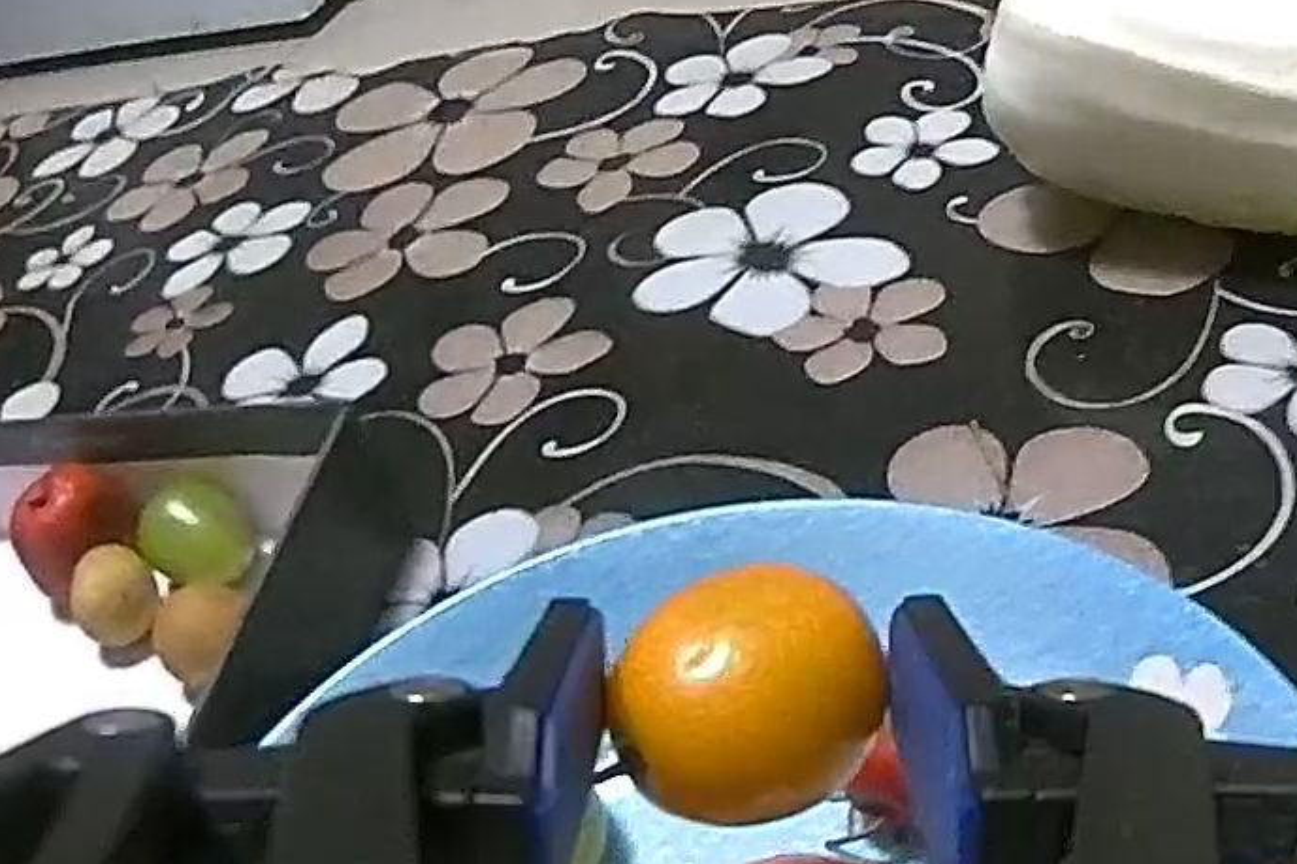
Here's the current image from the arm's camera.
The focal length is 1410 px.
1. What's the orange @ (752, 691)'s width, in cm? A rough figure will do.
3 cm.
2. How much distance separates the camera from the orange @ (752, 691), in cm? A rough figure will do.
13 cm.
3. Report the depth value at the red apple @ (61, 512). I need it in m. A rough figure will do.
0.32 m.
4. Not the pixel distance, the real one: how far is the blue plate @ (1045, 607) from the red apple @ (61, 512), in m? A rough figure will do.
0.24 m.
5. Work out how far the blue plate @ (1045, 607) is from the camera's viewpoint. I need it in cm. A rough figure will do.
24 cm.
